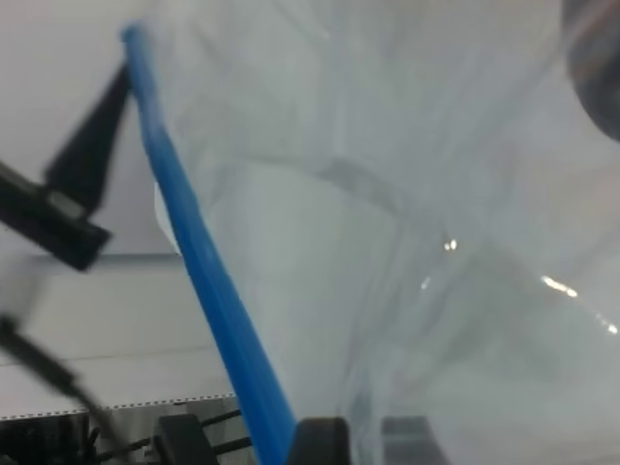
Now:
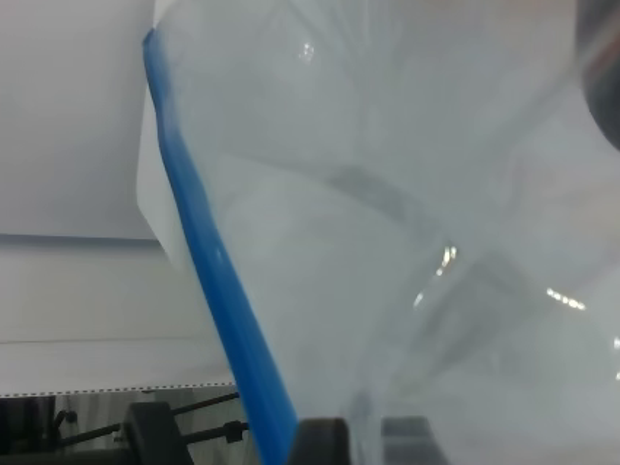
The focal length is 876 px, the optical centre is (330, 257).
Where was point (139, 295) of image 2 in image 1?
[164, 308]
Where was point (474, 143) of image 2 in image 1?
[484, 140]
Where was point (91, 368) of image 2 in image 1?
[120, 383]
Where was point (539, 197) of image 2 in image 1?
[551, 190]
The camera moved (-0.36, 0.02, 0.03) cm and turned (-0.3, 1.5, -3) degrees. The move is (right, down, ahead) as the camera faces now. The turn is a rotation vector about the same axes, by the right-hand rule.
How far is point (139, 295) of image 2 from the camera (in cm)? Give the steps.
In image 1: (164, 308)
Lens distortion: small
Corrected for the turn = (164, 308) rotated by (0.3, -1.5, 3) degrees = (138, 294)
Shift in x = 138 - 139 = -1 px, too small to triangulate
Depth ≈ 154.8 cm
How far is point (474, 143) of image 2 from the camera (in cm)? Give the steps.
In image 1: (484, 140)
Lens distortion: small
Corrected for the turn = (484, 140) rotated by (0.3, -1.5, 3) degrees = (467, 143)
Shift in x = 467 - 474 = -7 px, too small to triangulate
Depth ≈ 37.5 cm
